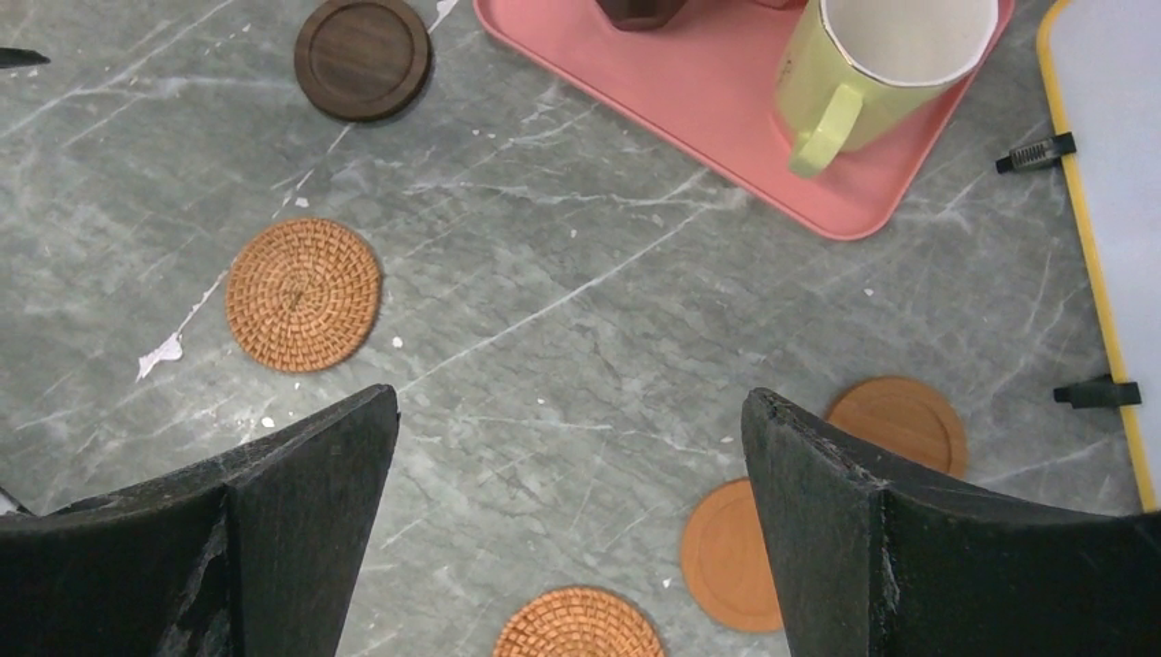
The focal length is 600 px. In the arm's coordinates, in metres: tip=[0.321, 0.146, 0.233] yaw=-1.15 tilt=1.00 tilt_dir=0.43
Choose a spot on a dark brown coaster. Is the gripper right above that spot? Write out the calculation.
Dark brown coaster: pixel (364, 44)
Spot straight below the gripper: (590, 401)
Gap right in the image ≈ -0.149 m
Gap up in the image ≈ 0.232 m
Image right, in the arm's axes = (cos(yaw), sin(yaw)) = (cos(-1.15), sin(-1.15)) = (0.408, -0.913)
Image up, in the arm's axes = (-sin(yaw), cos(yaw)) = (0.913, 0.408)
Move = gap right * image right + gap up * image up = -0.149 * (0.408, -0.913) + 0.232 * (0.913, 0.408) = (0.151, 0.231) m
Target = tip + move = (0.321, 0.146) + (0.151, 0.231) = (0.472, 0.377) m
Length of the move = sqrt(0.151^2 + 0.231^2) = 0.276 m
Lined up (within 0.02 m)? 0.276 >= 0.02, so no
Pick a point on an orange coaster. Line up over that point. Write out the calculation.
Orange coaster: pixel (893, 411)
Spot straight below the gripper: (590, 401)
Gap right in the image ≈ 0.187 m
Gap up in the image ≈ -0.006 m
Image right, in the arm's axes = (cos(yaw), sin(yaw)) = (cos(-1.15), sin(-1.15)) = (0.408, -0.913)
Image up, in the arm's axes = (-sin(yaw), cos(yaw)) = (0.913, 0.408)
Move = gap right * image right + gap up * image up = 0.187 * (0.408, -0.913) + (-0.006) * (0.913, 0.408) = (0.071, -0.173) m
Target = tip + move = (0.321, 0.146) + (0.071, -0.173) = (0.392, -0.027) m
Length of the move = sqrt(0.071^2 + (-0.173)^2) = 0.187 m
Lined up before the move (within 0.02 m)? 0.187 >= 0.02, so no
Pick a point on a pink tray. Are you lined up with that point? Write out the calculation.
Pink tray: pixel (683, 75)
Spot straight below the gripper: (590, 401)
Gap right in the image ≈ 0.060 m
Gap up in the image ≈ 0.211 m
Image right, in the arm's axes = (cos(yaw), sin(yaw)) = (cos(-1.15), sin(-1.15)) = (0.408, -0.913)
Image up, in the arm's axes = (-sin(yaw), cos(yaw)) = (0.913, 0.408)
Move = gap right * image right + gap up * image up = 0.060 * (0.408, -0.913) + 0.211 * (0.913, 0.408) = (0.217, 0.031) m
Target = tip + move = (0.321, 0.146) + (0.217, 0.031) = (0.538, 0.177) m
Length of the move = sqrt(0.217^2 + 0.031^2) = 0.219 m
Lined up (within 0.02 m)? 0.219 >= 0.02, so no
